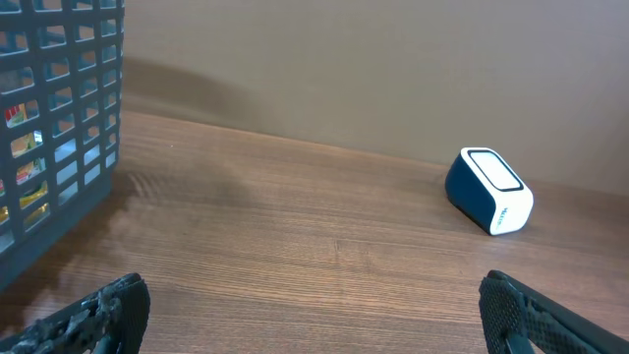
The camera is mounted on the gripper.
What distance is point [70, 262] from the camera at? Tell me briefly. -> From where the picture was taken, point [70, 262] is about 0.286 m away.
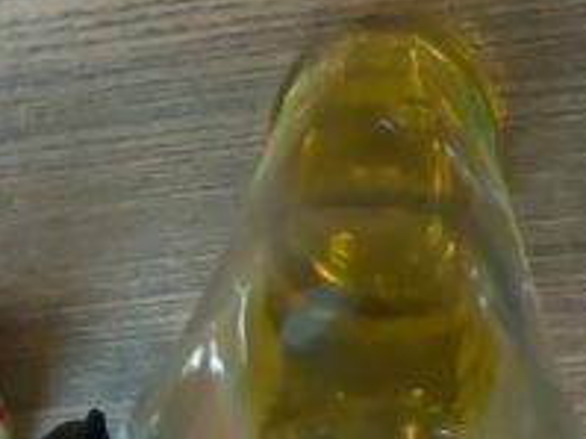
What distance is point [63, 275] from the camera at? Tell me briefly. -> From where the picture was taken, point [63, 275] is about 0.218 m away.
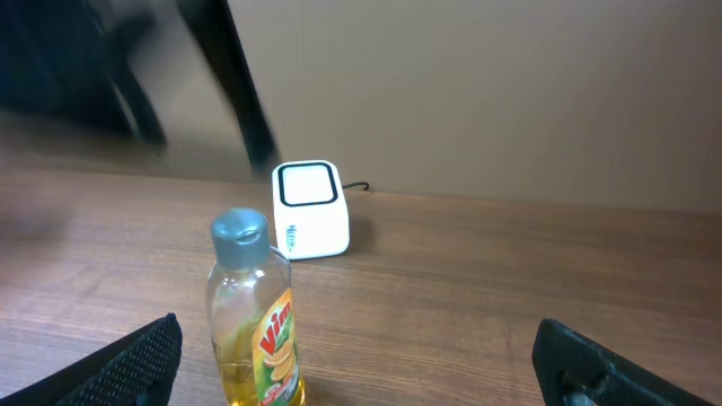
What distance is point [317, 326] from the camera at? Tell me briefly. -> From where the picture was taken, point [317, 326] is about 0.352 m away.
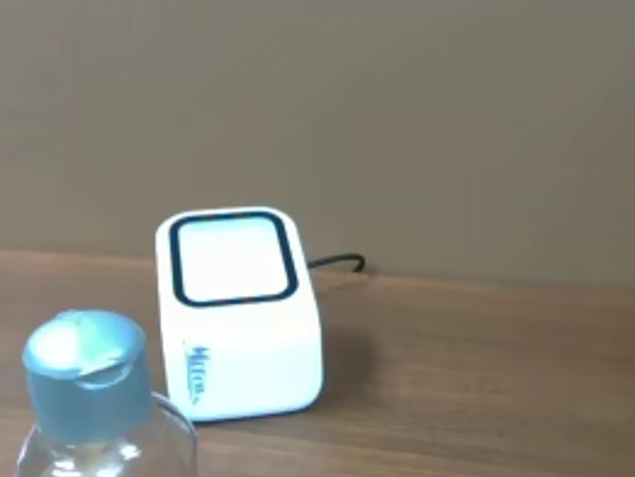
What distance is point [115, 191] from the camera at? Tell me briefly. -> From where the picture was taken, point [115, 191] is about 0.670 m away.
